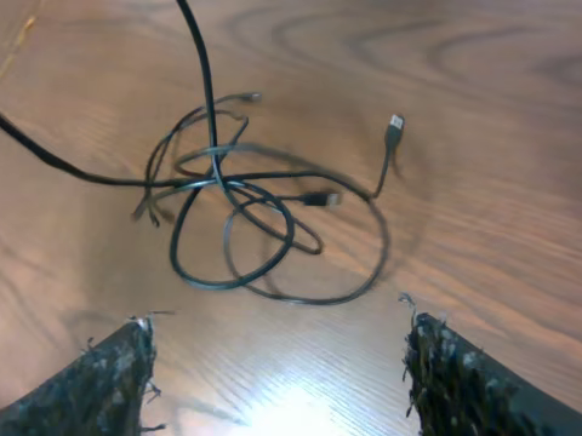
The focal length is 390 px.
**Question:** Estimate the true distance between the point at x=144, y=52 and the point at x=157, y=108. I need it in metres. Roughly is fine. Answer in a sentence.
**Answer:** As the crow flies, the point at x=144, y=52 to the point at x=157, y=108 is 0.12 m.

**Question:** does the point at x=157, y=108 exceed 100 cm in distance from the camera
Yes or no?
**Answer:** no

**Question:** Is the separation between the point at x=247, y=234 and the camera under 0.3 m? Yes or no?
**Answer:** no

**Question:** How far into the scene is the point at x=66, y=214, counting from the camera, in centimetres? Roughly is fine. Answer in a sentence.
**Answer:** Measured from the camera, the point at x=66, y=214 is 58 cm away.

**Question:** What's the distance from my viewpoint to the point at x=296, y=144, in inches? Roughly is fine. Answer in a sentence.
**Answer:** Seen from the camera, the point at x=296, y=144 lies at a depth of 18 in.

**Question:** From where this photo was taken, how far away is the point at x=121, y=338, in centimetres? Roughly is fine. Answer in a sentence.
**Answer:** The point at x=121, y=338 has a depth from the camera of 8 cm.

